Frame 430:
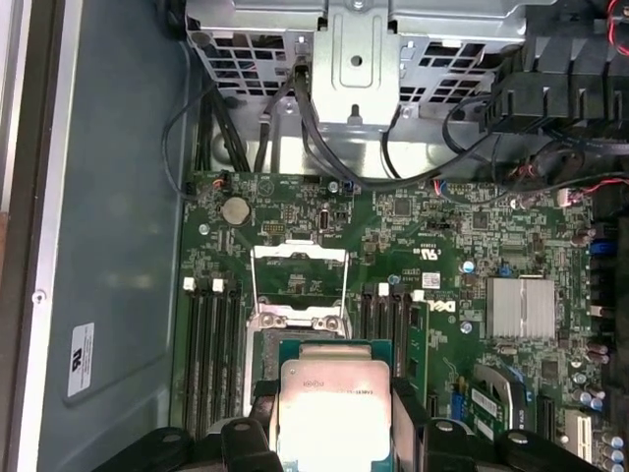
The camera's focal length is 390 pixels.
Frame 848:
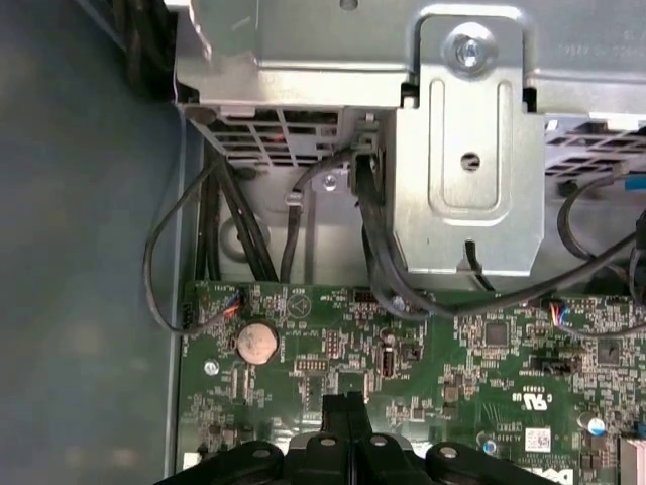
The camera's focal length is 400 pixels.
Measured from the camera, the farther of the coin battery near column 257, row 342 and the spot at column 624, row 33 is the coin battery near column 257, row 342.
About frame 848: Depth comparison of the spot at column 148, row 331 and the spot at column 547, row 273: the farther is the spot at column 547, row 273.
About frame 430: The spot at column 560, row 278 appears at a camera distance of 11 inches.
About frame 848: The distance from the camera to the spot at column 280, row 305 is 8 inches.
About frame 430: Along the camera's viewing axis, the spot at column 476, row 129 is 12 inches out.
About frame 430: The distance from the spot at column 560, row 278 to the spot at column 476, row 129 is 5 inches.
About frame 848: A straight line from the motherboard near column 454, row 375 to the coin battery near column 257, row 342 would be 4 inches long.
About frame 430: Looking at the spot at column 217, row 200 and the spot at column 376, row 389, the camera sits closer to the spot at column 376, row 389.
